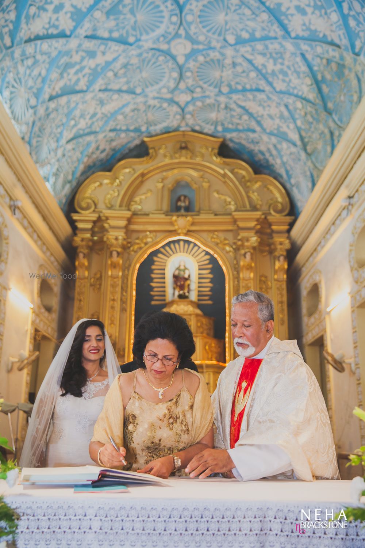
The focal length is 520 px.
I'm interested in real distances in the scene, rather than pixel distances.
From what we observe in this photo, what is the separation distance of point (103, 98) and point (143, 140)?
1849mm

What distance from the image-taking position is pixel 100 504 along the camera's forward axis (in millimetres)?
1636

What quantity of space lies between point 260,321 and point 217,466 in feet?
3.67

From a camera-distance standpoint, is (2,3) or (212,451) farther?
(2,3)

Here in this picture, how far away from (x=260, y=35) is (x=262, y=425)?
25.3ft

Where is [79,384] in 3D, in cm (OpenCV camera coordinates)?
(-80, 85, 399)

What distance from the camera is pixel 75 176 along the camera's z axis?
11.3 metres

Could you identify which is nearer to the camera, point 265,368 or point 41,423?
point 265,368

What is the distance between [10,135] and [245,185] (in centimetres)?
578

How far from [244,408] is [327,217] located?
20.5 ft

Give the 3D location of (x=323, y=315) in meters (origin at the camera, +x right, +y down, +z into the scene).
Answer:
(2.46, 0.72, 9.00)

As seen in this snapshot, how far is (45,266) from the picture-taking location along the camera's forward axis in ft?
31.9

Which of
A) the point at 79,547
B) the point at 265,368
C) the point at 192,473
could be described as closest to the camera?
the point at 79,547

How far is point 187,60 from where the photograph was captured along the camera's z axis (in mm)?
9422

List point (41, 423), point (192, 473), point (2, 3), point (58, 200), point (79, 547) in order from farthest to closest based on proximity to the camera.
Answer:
point (58, 200) > point (2, 3) > point (41, 423) > point (192, 473) > point (79, 547)

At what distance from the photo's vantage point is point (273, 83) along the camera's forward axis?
945 cm

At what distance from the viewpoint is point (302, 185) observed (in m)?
10.7

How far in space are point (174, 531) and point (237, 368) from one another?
70.0 inches

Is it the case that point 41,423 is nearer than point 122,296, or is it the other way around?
point 41,423

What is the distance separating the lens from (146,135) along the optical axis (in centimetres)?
1173

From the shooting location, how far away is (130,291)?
35.8ft

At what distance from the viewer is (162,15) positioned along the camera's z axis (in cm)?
839

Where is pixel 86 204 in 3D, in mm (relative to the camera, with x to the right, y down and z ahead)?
(-2136, -1550, 11516)
